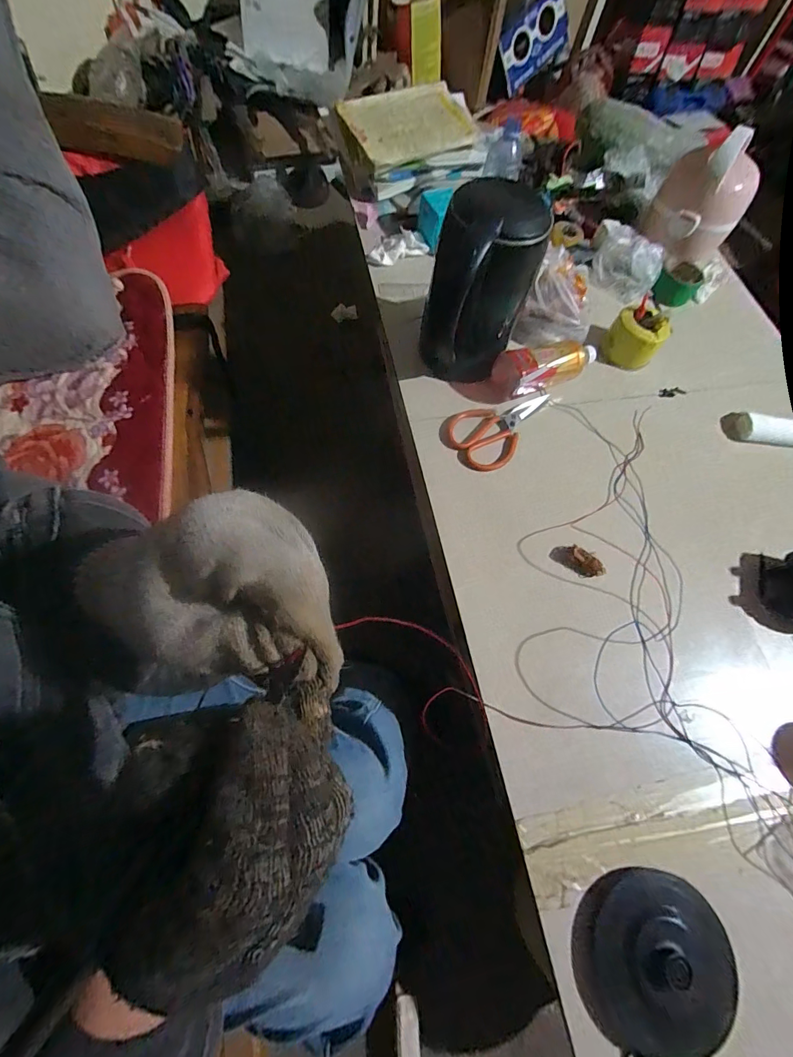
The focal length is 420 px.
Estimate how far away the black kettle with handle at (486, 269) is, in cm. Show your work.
Opposite edges: (508, 179), (456, 383)
Actual span ≈ 31.6 cm
Span in pixels = √((508 - 456)² + (383 - 179)²) = 211 px
Depth = focal length × actual span / span in pixels = 420 × 31.6 / 211 = 62.9 cm
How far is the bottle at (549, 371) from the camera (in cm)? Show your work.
Opposite edges: (490, 378), (596, 355)
Actual span ≈ 17.8 cm
Span in pixels = √((596 - 490)² + (378 - 355)²) = 108 px
Depth = focal length × actual span / span in pixels = 420 × 17.8 / 108 = 69.2 cm
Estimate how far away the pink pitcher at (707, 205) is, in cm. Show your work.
Opposite edges: (751, 128), (665, 252)
Actual span ≈ 29.1 cm
Span in pixels = √((751 - 665)² + (252 - 128)²) = 151 px
Depth = focal length × actual span / span in pixels = 420 × 29.1 / 151 = 80.9 cm
